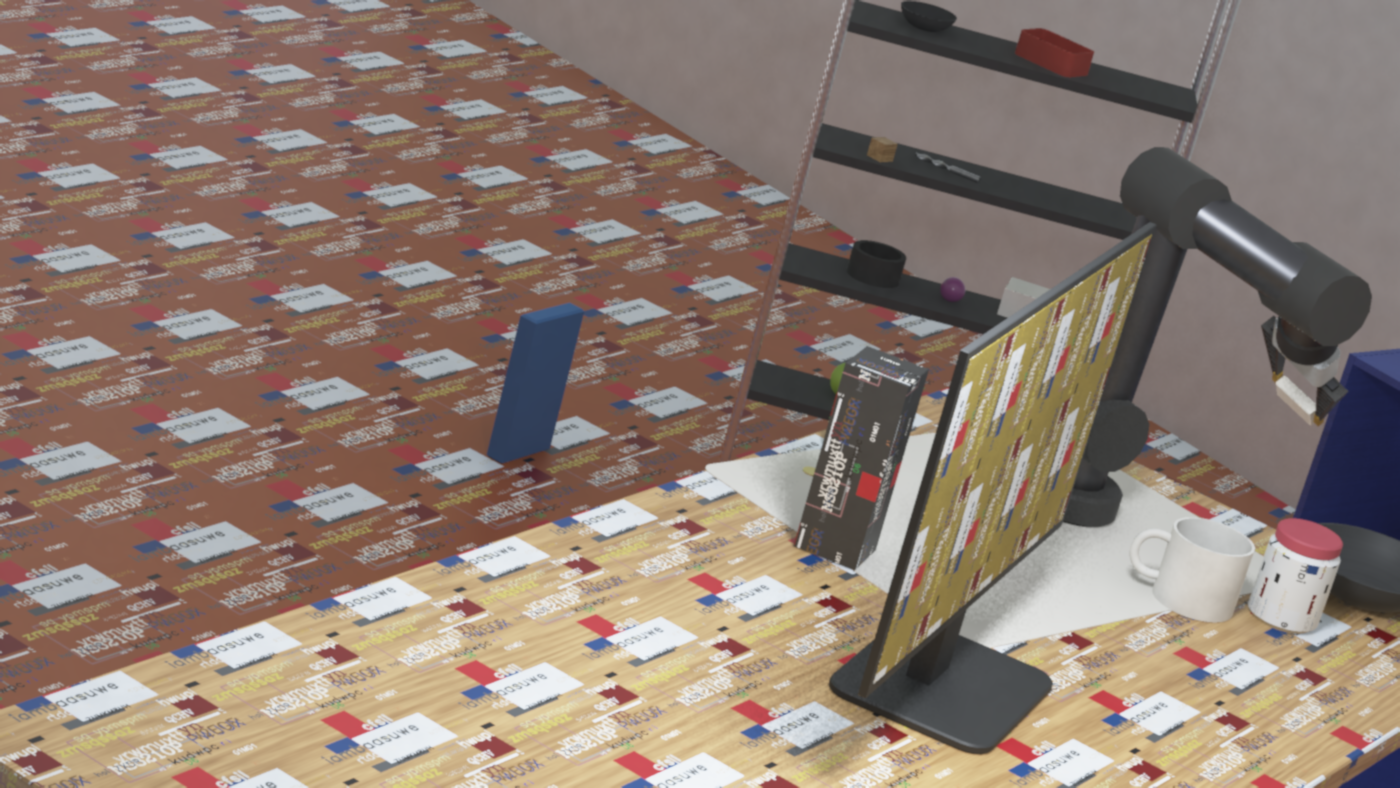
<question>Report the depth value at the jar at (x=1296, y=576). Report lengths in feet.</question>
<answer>11.6</answer>
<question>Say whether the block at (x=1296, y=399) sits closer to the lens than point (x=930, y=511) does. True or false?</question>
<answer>false</answer>
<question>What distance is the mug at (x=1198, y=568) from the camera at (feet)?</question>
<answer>11.5</answer>
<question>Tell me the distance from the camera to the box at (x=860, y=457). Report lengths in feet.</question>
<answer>11.1</answer>
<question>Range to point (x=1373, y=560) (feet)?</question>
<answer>12.3</answer>
